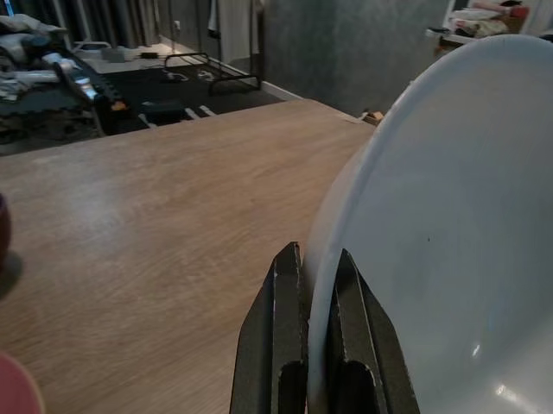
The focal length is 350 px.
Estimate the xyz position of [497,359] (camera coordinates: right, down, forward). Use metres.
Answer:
(0.089, 0.063, 0.144)

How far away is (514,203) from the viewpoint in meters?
0.134

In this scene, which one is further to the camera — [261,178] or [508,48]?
[261,178]

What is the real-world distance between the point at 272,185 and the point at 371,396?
39.2 cm

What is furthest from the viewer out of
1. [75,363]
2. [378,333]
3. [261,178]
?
[261,178]

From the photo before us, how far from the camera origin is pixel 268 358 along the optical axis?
0.215ft

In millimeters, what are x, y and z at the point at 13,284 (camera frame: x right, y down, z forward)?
(-221, 65, 289)

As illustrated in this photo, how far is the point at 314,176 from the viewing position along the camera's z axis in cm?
48.0

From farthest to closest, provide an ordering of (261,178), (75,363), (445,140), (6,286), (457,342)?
(261,178), (6,286), (75,363), (457,342), (445,140)

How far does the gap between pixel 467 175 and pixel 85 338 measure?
0.264 meters

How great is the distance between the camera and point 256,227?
37.4 centimetres

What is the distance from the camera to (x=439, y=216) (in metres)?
0.125

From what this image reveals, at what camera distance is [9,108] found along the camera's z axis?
1284 millimetres

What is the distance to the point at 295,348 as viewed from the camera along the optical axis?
0.066 meters

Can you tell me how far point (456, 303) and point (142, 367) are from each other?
20.3 centimetres

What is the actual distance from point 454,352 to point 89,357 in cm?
22.8

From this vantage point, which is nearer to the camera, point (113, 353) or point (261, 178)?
point (113, 353)

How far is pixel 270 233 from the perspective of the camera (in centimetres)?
36.7

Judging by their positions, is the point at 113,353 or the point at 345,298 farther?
the point at 113,353

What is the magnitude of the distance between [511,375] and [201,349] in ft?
0.617

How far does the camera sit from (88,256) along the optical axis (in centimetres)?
32.1

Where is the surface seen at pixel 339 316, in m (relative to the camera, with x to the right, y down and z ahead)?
(0.012, 0.023, 0.072)

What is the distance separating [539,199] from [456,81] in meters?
0.075
